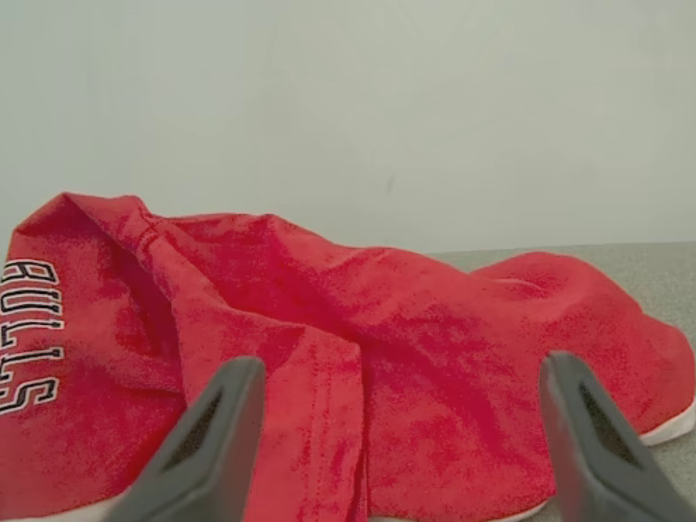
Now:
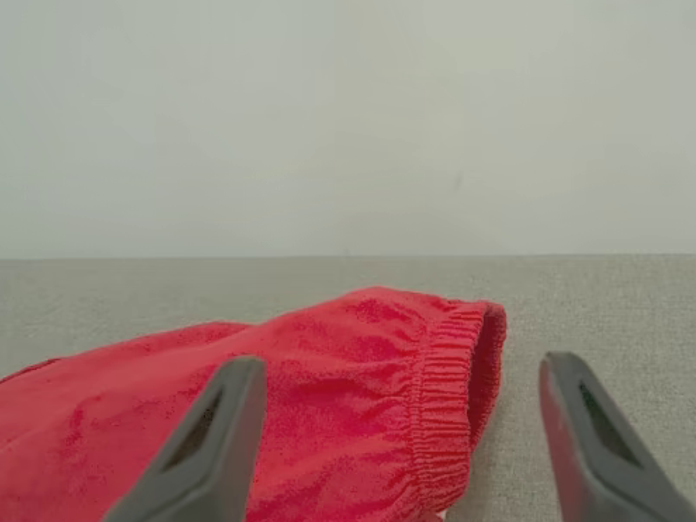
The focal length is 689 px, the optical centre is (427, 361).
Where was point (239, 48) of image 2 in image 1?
[166, 61]
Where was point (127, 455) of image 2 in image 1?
[72, 458]
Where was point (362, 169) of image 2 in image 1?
[295, 175]
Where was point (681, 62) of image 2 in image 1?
[592, 62]
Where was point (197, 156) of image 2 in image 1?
[130, 169]
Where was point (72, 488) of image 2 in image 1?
[21, 493]
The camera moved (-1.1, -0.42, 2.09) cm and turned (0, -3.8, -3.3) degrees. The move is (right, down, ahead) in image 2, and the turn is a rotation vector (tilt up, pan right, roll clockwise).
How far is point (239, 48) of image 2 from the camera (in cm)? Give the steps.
Same point in image 1: (166, 61)
Lens distortion: small
Without the rotation = (166, 61) rotated by (0, 3.8, 3.3) degrees = (234, 55)
Disparity in y = 55 - 48 = 7 px, too small to triangulate
Estimated depth ≈ 60.4 cm
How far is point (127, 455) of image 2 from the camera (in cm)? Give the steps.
Same point in image 1: (72, 458)
Lens distortion: small
Without the rotation = (72, 458) rotated by (0, 3.8, 3.3) degrees = (123, 436)
Disparity in y = 436 - 455 = -19 px
Pixels from centre = 436 - 361 = 75 px
Depth = (focal length * move down - pixels from centre * move ahead) / disparity = (689 * (-0.42) - 75 * 2.09) / (-19) = (-289.38 - 156.75) / (-19) = -446.13 / (-19) = 23.5 cm
